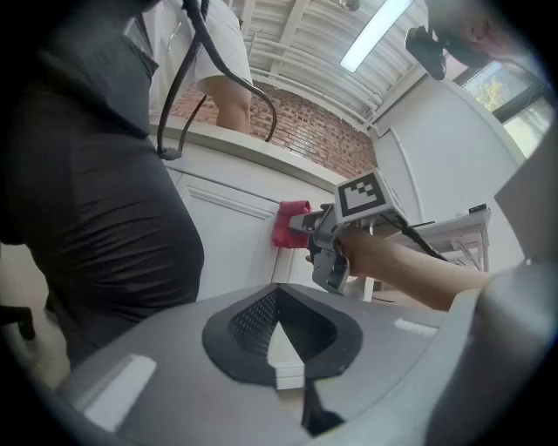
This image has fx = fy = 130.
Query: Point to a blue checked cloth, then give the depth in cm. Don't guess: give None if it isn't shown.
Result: None
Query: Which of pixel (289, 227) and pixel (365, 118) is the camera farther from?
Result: Pixel (365, 118) is deeper.
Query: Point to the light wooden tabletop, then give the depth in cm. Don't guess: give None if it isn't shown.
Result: None
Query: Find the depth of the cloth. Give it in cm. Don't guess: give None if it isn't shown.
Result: Roughly 26.1 cm.
